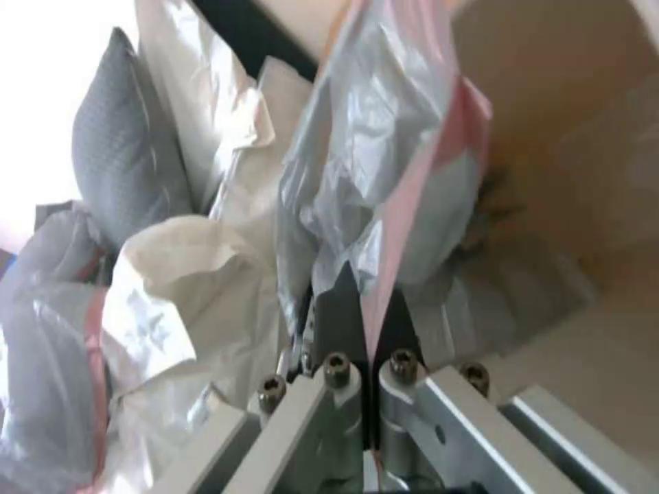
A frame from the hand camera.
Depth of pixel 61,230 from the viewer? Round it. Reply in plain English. Pixel 61,230 sits 28 in from the camera.
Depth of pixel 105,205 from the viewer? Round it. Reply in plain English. Pixel 105,205 sits 26 in from the camera.
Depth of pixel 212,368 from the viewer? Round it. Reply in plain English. Pixel 212,368 sits 20 in from the camera.
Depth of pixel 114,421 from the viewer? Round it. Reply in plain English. Pixel 114,421 sits 19 in from the camera.
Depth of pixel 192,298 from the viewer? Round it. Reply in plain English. Pixel 192,298 sits 18 in from the camera.
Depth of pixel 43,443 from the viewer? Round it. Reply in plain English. Pixel 43,443 sits 18 in from the camera.
